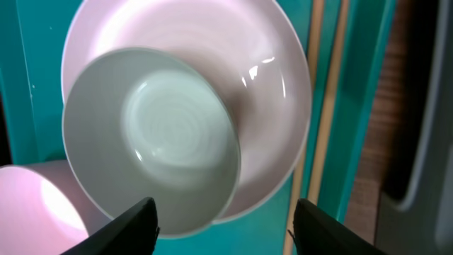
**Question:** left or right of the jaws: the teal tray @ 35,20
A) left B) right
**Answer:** A)

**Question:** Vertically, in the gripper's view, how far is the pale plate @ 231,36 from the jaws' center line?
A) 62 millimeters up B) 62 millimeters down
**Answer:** A)

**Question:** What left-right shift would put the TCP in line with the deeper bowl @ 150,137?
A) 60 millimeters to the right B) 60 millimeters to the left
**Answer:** B)

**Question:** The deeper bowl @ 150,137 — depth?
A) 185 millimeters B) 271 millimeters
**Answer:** A)

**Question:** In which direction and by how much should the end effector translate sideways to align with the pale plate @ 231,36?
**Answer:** 4 millimeters to the right

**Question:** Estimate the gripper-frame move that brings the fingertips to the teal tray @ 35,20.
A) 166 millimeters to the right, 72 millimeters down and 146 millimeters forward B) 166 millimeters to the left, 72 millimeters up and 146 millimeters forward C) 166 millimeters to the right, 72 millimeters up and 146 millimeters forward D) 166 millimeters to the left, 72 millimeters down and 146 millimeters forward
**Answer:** B)

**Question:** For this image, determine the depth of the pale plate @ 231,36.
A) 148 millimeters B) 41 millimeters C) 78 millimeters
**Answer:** A)

